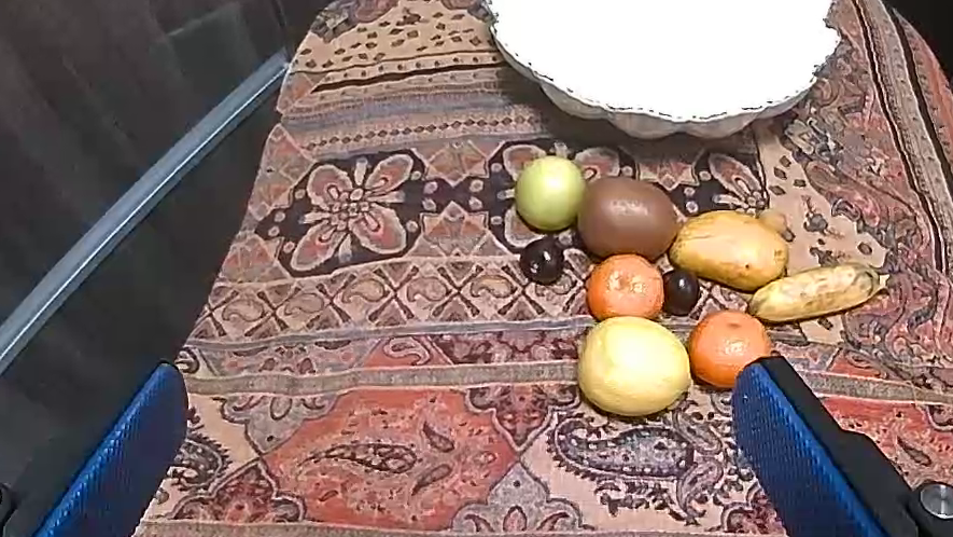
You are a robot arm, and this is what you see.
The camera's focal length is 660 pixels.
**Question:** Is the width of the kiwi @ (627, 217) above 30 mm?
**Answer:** yes

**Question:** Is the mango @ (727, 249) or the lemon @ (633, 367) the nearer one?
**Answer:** lemon

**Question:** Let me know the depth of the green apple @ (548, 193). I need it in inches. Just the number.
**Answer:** 16.4

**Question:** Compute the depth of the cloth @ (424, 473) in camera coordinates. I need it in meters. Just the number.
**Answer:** 0.338

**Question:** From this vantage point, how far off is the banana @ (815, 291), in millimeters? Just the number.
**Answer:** 358

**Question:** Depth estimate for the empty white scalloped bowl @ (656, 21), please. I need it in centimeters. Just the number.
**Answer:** 54.9

